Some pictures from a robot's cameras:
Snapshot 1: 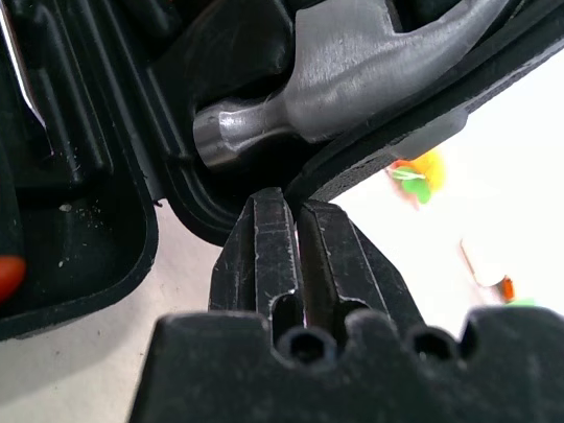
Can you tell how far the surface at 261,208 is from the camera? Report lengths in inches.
3.8
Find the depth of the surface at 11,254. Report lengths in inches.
4.0
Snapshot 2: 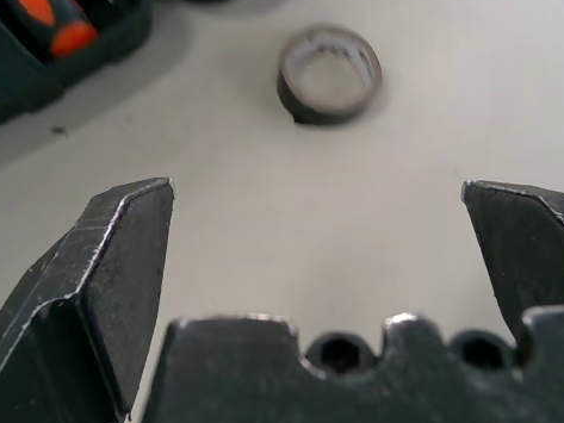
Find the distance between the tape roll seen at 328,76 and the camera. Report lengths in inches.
8.0
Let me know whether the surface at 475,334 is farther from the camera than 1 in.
Yes
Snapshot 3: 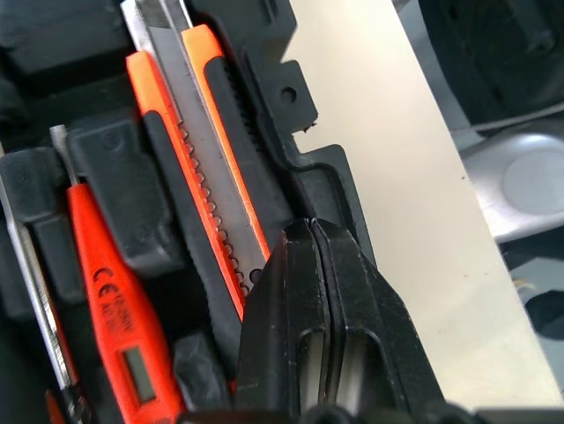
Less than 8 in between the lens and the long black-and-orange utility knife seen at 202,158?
Yes
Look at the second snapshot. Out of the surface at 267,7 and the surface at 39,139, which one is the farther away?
surface at 267,7
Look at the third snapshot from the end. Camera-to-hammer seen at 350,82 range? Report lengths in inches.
4.1
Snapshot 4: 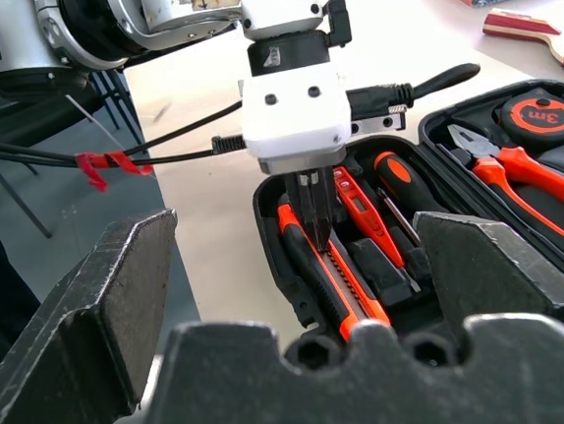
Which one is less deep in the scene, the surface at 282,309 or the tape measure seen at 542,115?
surface at 282,309
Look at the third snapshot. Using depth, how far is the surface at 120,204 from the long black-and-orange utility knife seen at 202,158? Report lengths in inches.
1.0
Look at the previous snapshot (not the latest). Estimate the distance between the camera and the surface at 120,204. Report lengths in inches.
3.7
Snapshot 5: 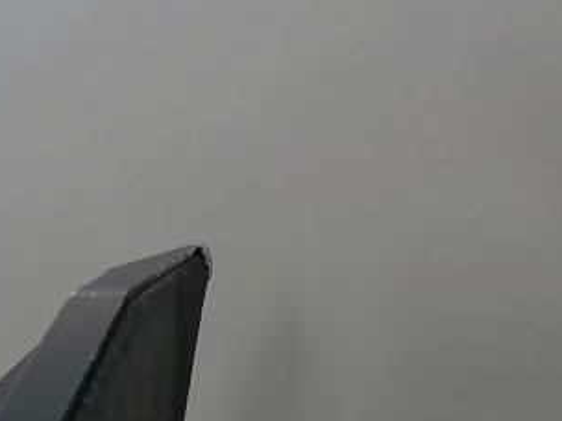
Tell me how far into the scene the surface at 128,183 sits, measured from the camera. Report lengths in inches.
7.1
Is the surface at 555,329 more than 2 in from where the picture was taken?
Yes
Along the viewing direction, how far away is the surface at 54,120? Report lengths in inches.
7.9
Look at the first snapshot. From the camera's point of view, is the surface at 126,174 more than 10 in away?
No
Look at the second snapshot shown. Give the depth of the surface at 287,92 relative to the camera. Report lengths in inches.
8.1
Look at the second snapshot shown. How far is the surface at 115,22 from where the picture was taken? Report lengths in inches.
8.2
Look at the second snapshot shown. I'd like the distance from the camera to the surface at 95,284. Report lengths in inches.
2.5
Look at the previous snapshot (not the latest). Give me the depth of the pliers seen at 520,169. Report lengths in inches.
10.4
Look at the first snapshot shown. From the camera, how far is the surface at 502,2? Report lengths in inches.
3.6
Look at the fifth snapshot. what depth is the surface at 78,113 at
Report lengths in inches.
7.9
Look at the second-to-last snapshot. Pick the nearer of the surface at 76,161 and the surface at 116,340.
surface at 116,340
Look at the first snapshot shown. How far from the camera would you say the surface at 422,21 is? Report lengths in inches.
4.0
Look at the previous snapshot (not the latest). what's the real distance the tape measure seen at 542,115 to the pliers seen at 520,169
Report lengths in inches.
2.4
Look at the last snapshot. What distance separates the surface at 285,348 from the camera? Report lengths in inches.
5.6
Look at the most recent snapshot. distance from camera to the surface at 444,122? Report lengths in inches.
6.4
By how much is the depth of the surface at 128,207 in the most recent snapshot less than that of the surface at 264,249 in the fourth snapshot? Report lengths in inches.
3.7
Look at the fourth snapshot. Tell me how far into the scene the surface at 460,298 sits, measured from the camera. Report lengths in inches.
3.3
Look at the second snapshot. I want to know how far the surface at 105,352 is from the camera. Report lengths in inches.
2.5
